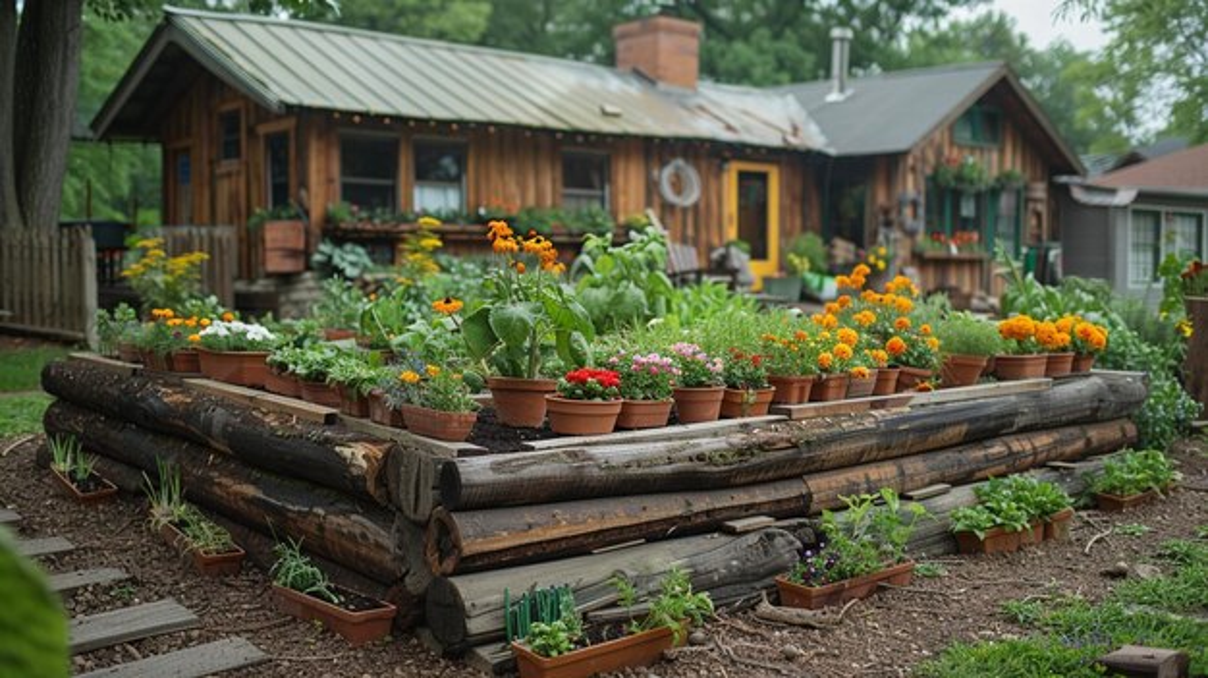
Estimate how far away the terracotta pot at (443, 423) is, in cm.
485.5
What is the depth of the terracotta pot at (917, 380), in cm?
705.9
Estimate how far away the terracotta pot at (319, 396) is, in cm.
585.2
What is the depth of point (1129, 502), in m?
7.188
